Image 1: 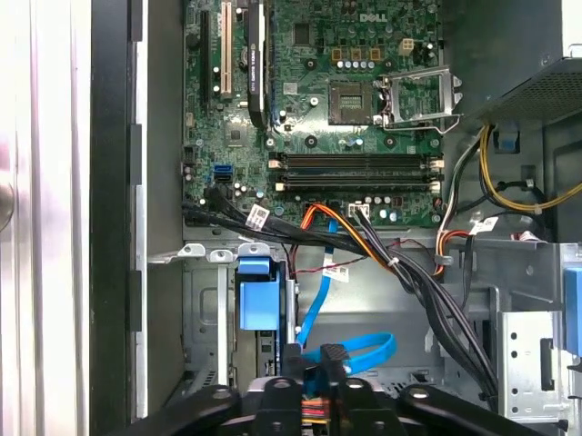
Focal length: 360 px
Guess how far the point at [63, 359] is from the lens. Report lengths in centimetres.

35.2 cm

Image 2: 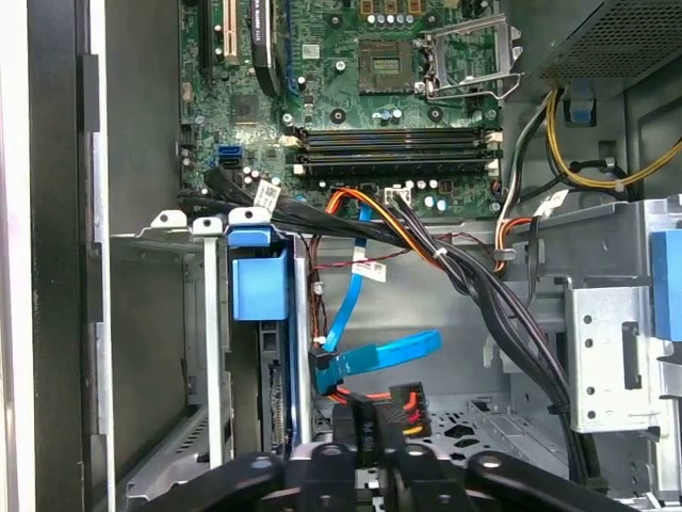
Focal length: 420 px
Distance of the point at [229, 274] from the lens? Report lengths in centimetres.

18.3 cm

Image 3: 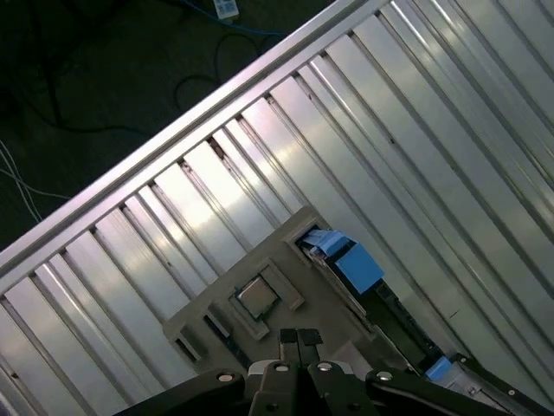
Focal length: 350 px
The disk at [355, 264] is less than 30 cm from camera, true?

yes

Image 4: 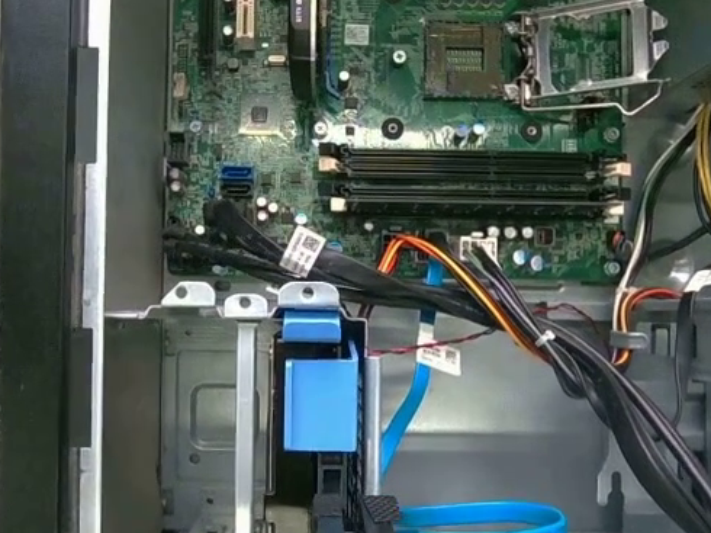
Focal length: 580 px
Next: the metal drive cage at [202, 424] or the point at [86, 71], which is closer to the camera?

the point at [86, 71]

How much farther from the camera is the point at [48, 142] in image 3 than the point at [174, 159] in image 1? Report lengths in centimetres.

89.2 cm

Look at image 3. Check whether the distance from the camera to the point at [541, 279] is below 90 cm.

yes

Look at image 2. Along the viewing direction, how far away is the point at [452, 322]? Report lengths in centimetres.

33.8 cm

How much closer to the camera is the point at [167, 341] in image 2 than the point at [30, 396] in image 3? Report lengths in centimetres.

7.4 cm

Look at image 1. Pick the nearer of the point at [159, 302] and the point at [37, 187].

the point at [159, 302]

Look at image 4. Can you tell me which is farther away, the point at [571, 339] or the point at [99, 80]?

the point at [571, 339]

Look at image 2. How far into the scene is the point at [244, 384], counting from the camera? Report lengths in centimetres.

18.3 cm

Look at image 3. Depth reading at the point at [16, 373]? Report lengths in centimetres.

36.3 cm

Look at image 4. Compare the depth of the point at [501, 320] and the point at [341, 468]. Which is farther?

the point at [501, 320]

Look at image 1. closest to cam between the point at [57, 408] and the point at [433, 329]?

the point at [433, 329]

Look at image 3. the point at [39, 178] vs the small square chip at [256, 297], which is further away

the point at [39, 178]

